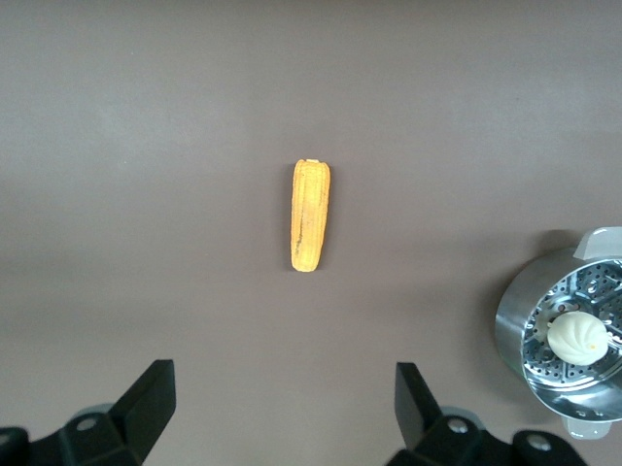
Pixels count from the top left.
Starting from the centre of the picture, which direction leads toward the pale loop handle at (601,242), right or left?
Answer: right
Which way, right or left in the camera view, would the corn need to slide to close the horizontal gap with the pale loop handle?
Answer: right
